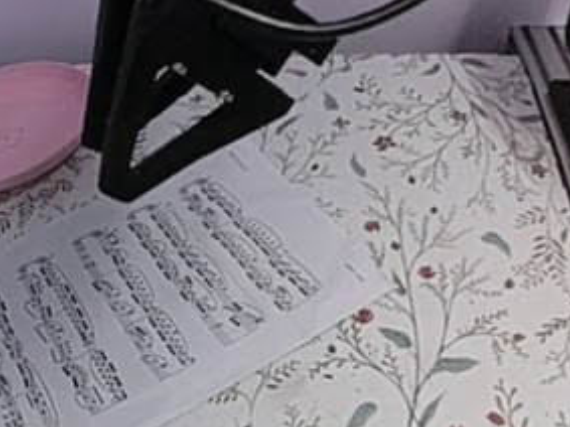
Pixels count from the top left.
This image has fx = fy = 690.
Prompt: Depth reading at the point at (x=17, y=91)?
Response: 25.7 in

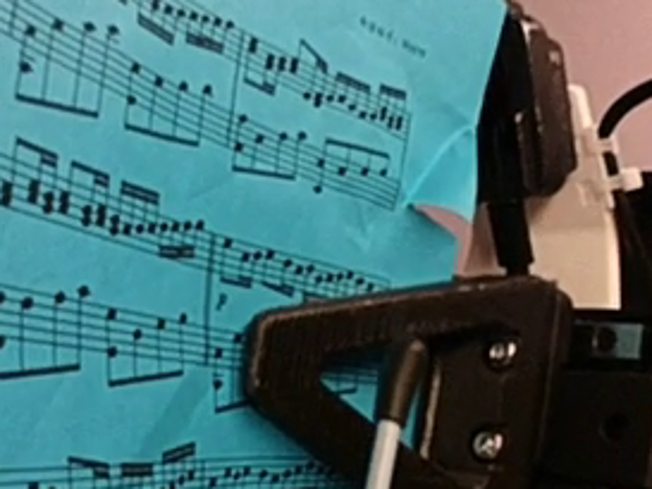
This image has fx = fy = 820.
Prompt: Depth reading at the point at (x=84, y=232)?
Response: 4.5 in

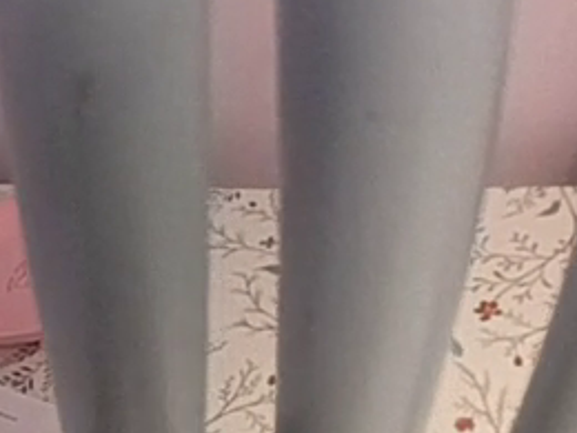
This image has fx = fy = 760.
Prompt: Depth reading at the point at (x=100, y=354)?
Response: 2.5 in

